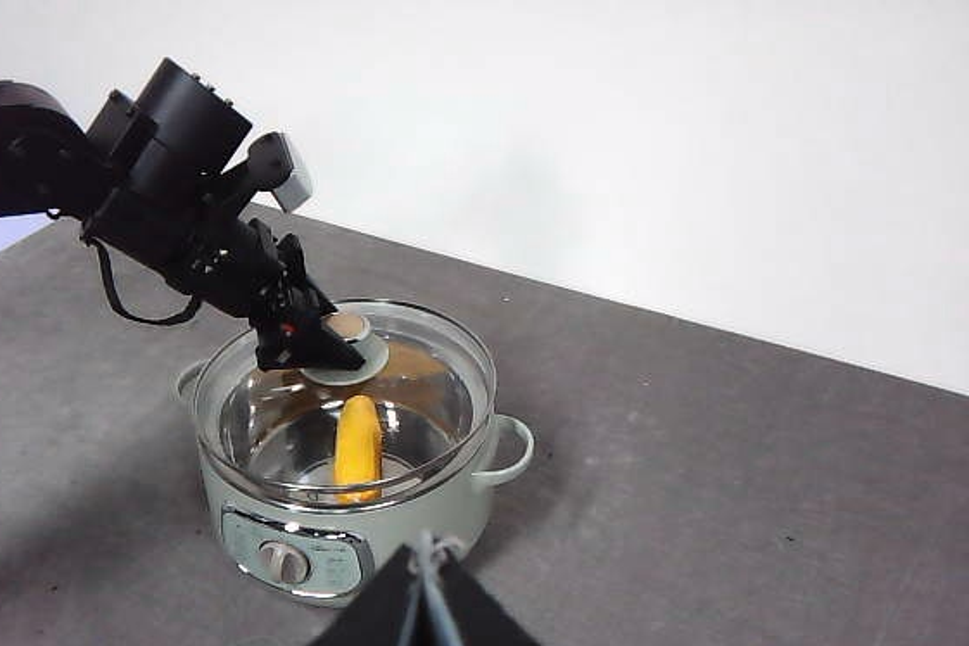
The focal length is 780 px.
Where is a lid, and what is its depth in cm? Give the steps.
Location: (268, 424)
Endpoints: (196, 405), (491, 405)
Size in pixels = 491 − 196 = 295 px
Real size ≈ 23.6 cm
Depth = focal length × real size / size in pixels = 780 × 23.6 / 295 = 62.4 cm
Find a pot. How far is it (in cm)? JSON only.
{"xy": [310, 536], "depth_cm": 55.0}
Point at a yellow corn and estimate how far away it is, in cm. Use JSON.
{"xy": [356, 465], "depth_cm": 62.8}
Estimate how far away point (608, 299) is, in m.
0.958
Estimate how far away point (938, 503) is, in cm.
72.0
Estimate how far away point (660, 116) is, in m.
0.812
